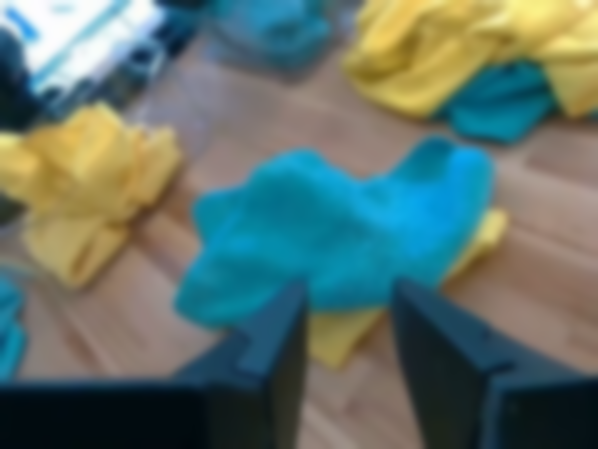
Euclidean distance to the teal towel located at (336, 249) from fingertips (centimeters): 15.2
